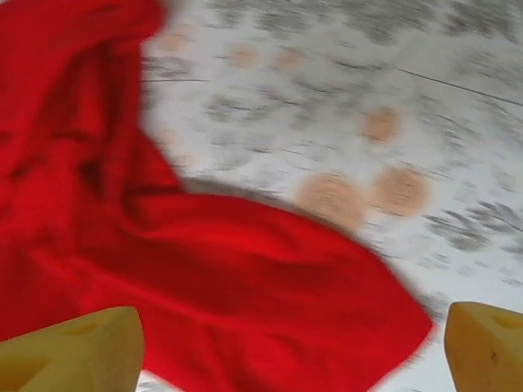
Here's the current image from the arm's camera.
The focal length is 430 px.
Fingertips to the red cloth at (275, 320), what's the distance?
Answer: roughly 130 mm
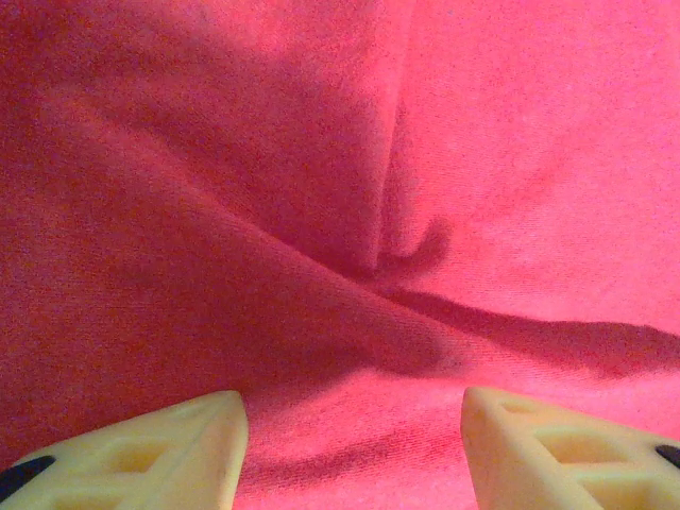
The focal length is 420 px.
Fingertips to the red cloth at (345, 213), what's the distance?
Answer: roughly 46 mm
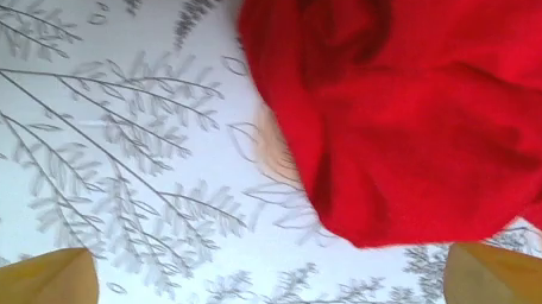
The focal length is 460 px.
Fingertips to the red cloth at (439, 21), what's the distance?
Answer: roughly 90 mm
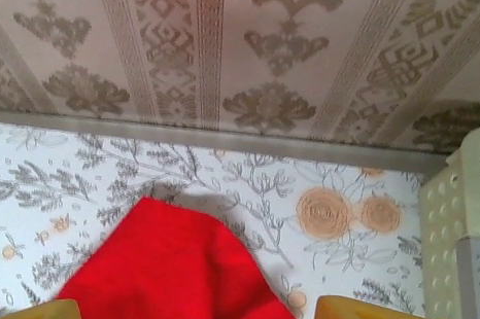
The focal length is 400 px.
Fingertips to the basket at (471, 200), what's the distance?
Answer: roughly 187 mm
